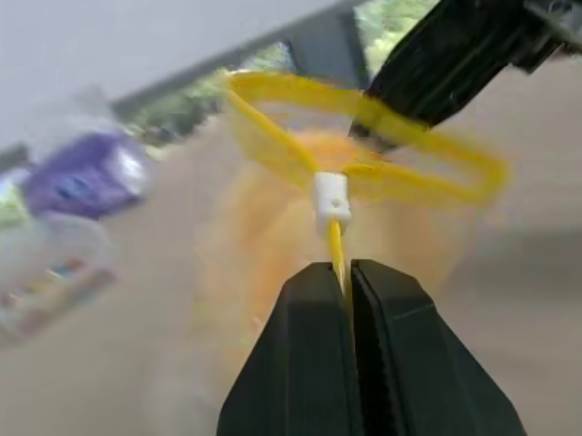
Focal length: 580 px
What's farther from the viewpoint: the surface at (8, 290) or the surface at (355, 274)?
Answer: surface at (8, 290)
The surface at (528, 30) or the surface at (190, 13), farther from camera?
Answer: surface at (190, 13)
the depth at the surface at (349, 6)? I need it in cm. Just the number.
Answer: 114.0
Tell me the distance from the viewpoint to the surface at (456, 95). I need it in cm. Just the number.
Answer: 21.3
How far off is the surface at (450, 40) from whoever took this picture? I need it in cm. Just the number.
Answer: 20.6
